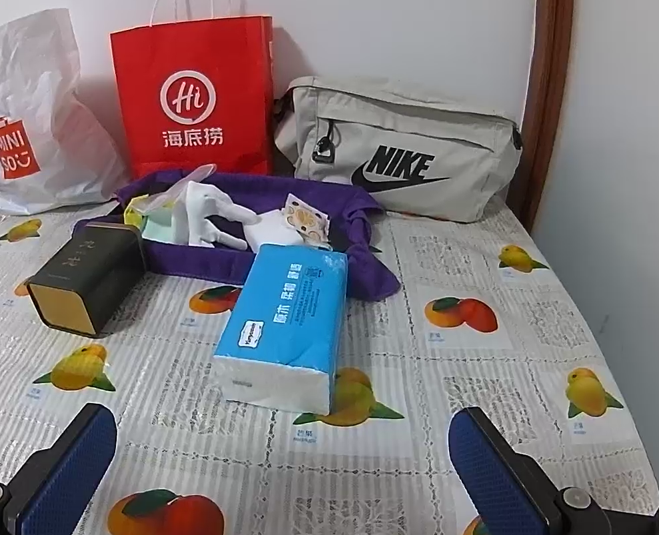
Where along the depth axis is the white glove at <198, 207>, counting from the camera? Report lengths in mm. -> 462
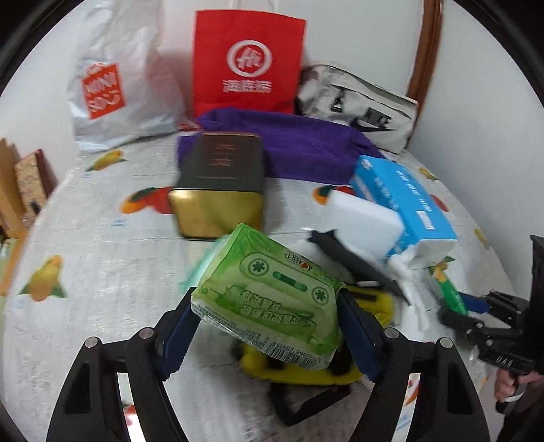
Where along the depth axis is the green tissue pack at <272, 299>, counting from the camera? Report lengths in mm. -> 87
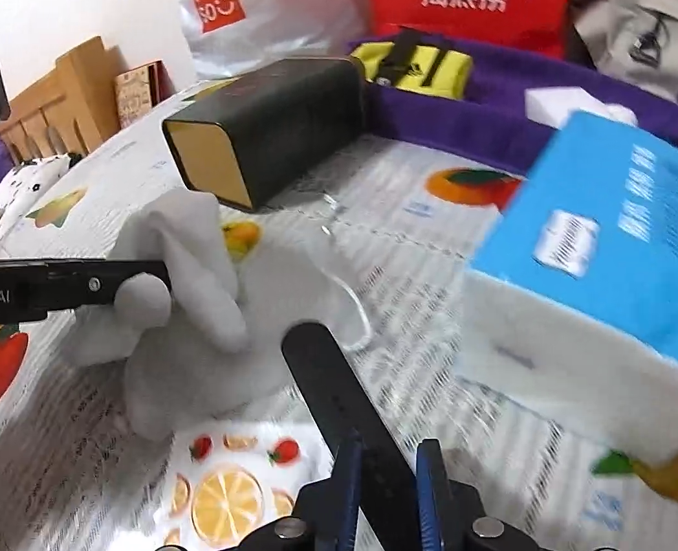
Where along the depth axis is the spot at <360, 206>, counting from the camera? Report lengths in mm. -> 227
